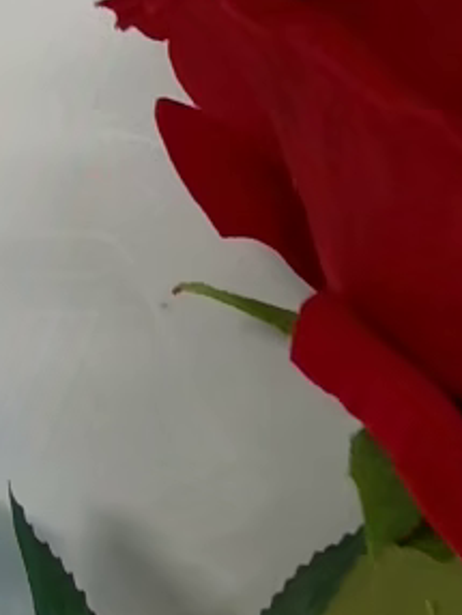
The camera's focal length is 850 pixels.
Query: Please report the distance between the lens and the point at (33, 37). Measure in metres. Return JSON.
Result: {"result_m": 0.136}
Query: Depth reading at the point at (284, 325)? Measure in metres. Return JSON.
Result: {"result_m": 0.130}
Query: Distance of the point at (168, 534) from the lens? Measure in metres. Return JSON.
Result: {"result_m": 0.143}
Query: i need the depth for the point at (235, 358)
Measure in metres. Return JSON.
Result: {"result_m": 0.134}
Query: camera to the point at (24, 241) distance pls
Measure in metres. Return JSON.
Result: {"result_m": 0.141}
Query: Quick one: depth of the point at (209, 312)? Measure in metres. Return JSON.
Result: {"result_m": 0.134}
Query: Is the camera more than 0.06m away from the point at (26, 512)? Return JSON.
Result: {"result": true}
